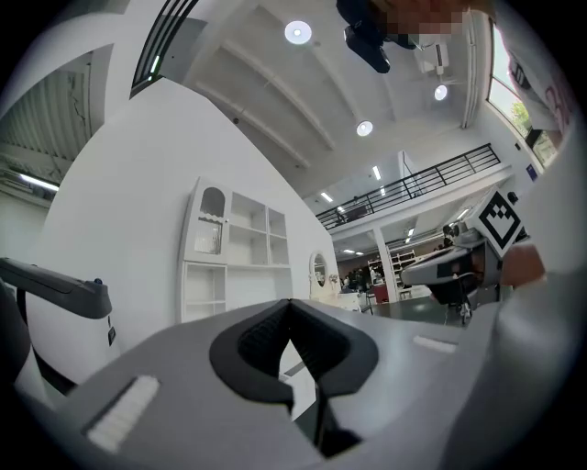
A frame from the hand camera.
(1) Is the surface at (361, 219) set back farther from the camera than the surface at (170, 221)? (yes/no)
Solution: yes
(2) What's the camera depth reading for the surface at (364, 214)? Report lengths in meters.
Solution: approximately 4.8 m
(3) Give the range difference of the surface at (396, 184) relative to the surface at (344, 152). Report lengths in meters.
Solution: approximately -0.9 m
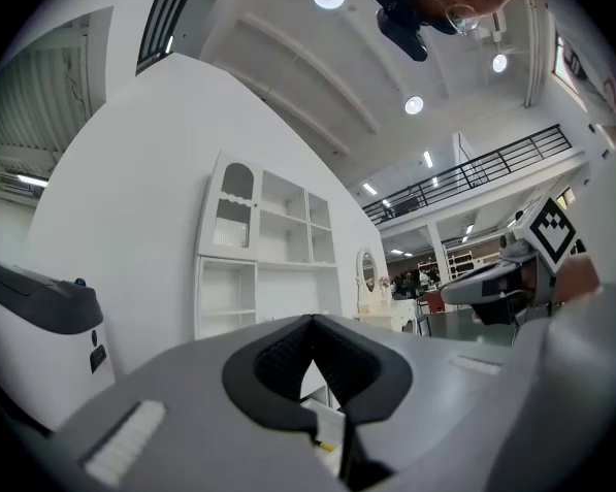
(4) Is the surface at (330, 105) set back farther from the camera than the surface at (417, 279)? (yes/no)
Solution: no
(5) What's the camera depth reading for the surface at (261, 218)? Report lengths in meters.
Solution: approximately 1.0 m
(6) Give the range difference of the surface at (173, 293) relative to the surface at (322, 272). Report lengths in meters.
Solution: approximately -0.7 m
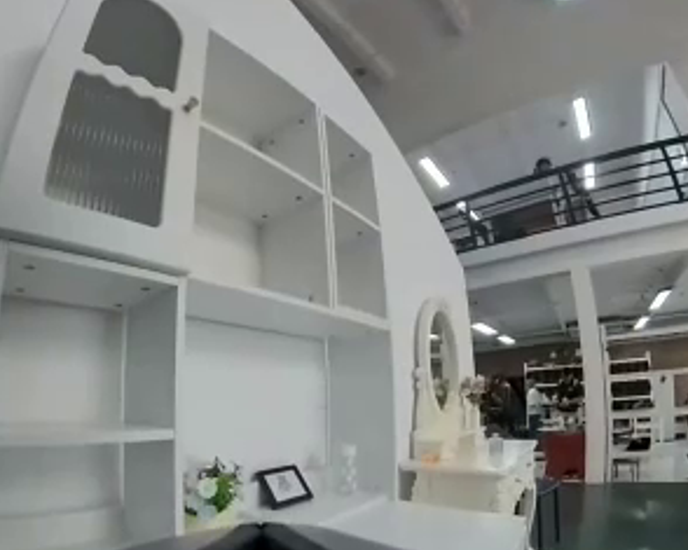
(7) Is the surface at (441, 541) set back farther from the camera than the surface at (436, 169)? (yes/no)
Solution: no
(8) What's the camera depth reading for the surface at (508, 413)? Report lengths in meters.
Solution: approximately 4.9 m
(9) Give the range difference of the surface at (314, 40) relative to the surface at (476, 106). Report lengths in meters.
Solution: approximately -3.5 m
